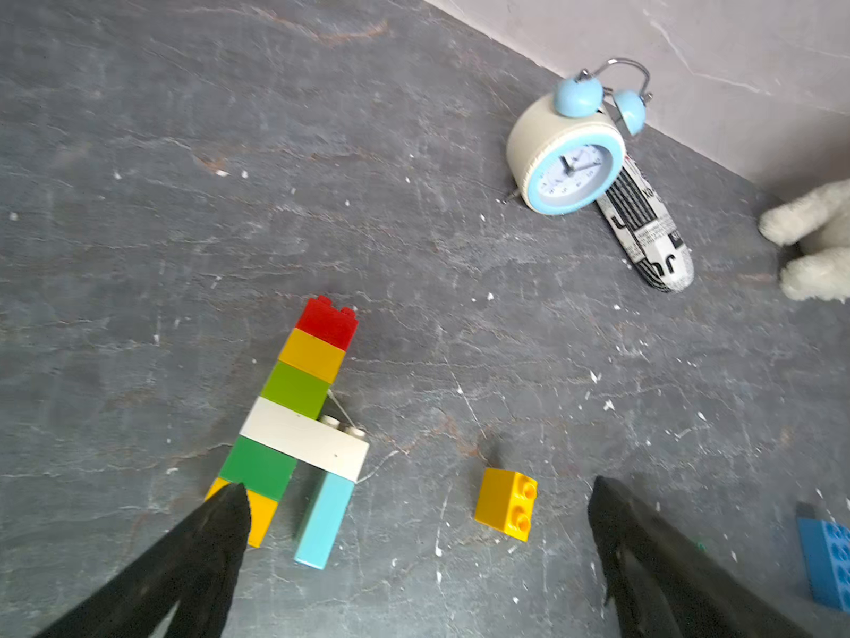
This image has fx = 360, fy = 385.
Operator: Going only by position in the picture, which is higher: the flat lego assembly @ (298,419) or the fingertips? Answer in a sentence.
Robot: In the picture, the flat lego assembly @ (298,419) appears higher than the fingertips.
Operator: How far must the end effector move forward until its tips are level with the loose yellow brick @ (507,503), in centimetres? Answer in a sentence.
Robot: To be level with the loose yellow brick @ (507,503), the gripper must still advance 7.5 centimetres.
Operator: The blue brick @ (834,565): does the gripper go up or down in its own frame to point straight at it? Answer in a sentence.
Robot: For pointing at the blue brick @ (834,565), the required vertical shift in the gripper's frame is down.
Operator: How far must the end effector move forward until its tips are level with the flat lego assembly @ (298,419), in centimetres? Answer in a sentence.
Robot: To be level with the flat lego assembly @ (298,419), the gripper must still advance 8.1 centimetres.
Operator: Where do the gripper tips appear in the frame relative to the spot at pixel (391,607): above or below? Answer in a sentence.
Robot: In the frame, the gripper tips are above the spot at pixel (391,607).
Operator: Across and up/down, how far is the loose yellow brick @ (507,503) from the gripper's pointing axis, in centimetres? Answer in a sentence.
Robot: The sideways and vertical offset from the gripper's axis to the loose yellow brick @ (507,503) is 5.1 centimetres right and 10.3 centimetres down.
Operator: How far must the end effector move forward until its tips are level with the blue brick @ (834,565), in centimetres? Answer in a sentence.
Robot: To be level with the blue brick @ (834,565), the gripper must still advance 11.5 centimetres.
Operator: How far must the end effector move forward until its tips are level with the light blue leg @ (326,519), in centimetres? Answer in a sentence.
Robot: To be level with the light blue leg @ (326,519), the gripper must still advance 5.2 centimetres.
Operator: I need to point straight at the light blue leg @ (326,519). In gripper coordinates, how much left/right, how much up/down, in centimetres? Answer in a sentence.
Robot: The alignment correction needed for the light blue leg @ (326,519) in the end effector's frame is 4.7 centimetres left and 8.2 centimetres down.
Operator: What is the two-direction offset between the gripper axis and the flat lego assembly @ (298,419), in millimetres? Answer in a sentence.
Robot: Aligning the claw with the flat lego assembly @ (298,419) in the gripper frame takes 65 millimetres left and 47 millimetres down.
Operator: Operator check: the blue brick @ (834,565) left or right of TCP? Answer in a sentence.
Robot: The blue brick @ (834,565) lies to the gripper's right.
